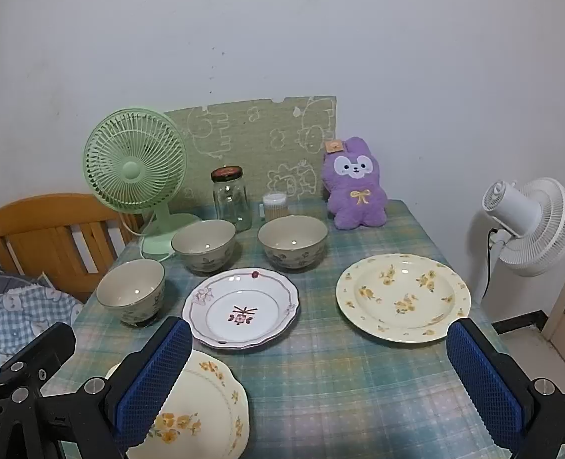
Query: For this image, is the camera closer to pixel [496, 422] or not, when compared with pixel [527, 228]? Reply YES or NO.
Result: YES
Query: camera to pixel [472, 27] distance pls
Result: 0.554 metres
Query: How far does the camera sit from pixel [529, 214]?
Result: 0.588 metres
